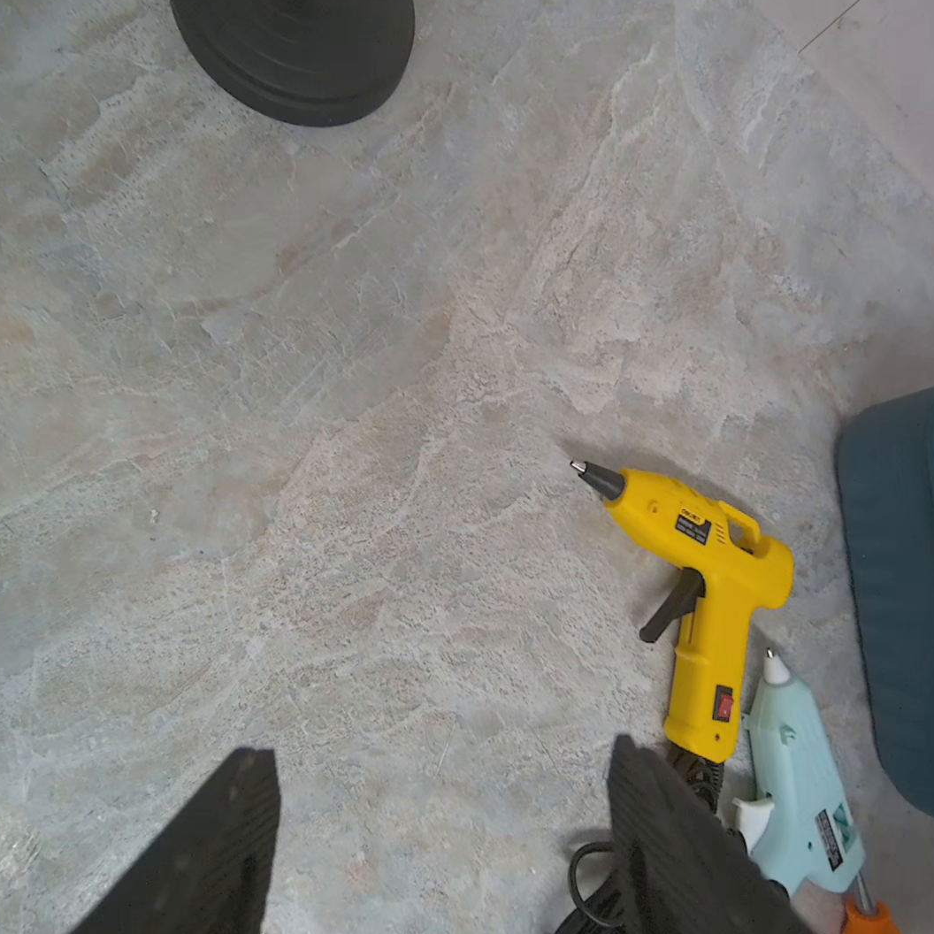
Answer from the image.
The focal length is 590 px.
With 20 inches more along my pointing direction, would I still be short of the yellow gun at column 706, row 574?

No.

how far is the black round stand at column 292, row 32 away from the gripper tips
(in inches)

11.1

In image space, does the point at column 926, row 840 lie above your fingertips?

No.

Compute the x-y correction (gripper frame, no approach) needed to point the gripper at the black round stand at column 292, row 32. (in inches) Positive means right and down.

(-2.7, -4.6)

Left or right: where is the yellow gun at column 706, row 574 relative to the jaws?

right

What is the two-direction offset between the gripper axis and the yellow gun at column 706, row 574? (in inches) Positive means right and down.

(5.1, 4.2)

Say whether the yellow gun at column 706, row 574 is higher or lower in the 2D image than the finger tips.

Higher.

